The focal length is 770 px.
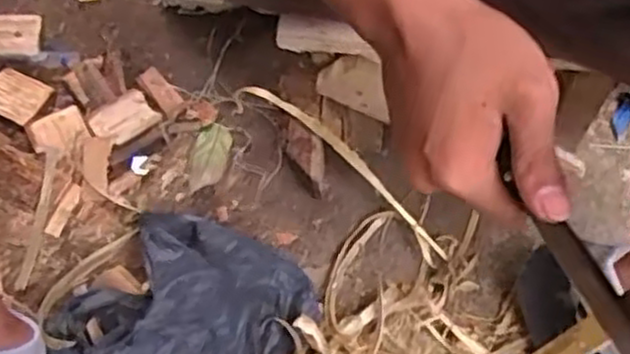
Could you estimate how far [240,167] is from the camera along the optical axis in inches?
31.60

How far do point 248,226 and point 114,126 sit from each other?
18.6cm

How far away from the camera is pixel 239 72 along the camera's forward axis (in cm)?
85.0

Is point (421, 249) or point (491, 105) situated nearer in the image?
point (491, 105)

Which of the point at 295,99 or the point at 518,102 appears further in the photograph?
the point at 295,99

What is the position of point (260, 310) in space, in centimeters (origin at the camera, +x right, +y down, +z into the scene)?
(-4.9, 11.9, 68.8)

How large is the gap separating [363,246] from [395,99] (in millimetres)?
361

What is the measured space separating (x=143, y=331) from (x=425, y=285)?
264mm

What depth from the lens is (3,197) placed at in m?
0.773

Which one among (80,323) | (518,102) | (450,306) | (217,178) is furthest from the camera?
(217,178)

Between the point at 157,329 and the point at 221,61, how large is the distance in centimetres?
33.3

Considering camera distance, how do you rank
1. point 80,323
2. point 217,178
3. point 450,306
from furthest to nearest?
1. point 217,178
2. point 450,306
3. point 80,323

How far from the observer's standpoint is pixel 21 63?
86.9 cm

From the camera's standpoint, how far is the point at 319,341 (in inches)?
26.58

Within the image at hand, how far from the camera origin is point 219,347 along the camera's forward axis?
26.07 inches

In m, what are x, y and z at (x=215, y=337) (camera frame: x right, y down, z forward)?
(-0.085, 0.138, 0.662)

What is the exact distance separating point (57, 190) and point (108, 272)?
11.4 cm

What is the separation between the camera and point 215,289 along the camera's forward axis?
2.215 ft

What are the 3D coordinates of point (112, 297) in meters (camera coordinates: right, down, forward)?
(-0.179, 0.106, 0.684)

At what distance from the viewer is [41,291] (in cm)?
74.5

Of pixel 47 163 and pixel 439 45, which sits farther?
pixel 47 163

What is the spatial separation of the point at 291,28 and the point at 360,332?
0.953 ft

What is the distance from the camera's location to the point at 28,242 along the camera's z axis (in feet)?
2.484
